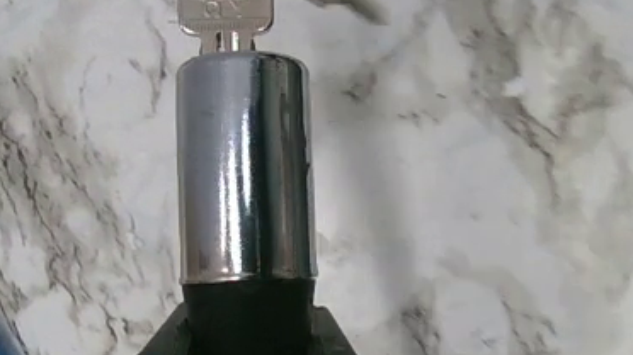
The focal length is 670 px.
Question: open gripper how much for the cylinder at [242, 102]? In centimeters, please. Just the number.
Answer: 2.2

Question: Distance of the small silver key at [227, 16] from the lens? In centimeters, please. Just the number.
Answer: 11.6

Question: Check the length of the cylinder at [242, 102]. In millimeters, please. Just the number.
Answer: 36

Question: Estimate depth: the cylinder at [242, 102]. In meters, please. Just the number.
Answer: 0.106

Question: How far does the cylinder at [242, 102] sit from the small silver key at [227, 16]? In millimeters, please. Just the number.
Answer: 20

